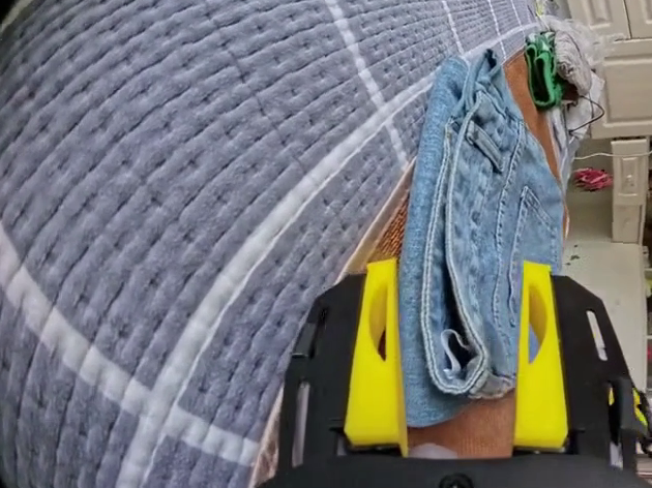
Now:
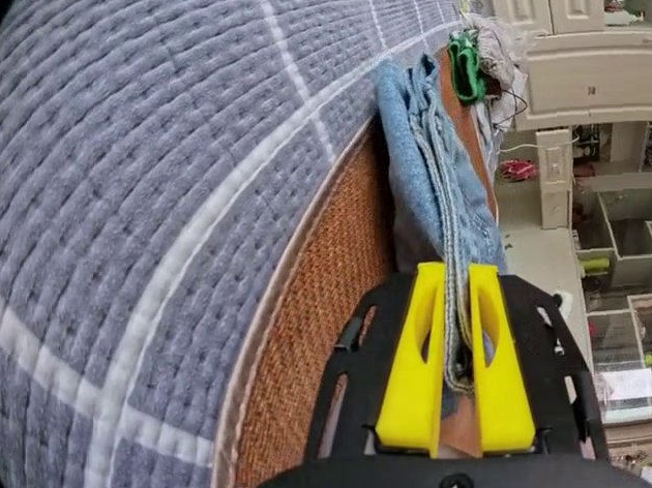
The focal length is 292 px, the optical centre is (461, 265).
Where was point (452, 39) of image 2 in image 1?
[529, 42]
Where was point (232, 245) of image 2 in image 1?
[297, 255]
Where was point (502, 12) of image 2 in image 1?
[578, 15]
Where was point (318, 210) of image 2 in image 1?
[385, 220]
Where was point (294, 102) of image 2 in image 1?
[367, 109]
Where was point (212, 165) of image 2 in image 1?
[281, 173]
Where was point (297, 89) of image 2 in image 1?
[370, 95]
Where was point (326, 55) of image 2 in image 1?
[400, 59]
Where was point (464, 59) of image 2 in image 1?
[541, 63]
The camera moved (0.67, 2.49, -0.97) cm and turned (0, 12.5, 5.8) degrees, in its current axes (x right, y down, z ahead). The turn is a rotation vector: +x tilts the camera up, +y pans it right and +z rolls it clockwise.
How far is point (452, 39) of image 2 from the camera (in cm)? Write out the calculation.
In image 1: (529, 42)
Lens distortion: too large to triangulate
Depth ≈ 104.3 cm
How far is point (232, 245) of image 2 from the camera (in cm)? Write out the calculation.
In image 1: (297, 255)
Lens distortion: too large to triangulate
Depth ≈ 20.2 cm
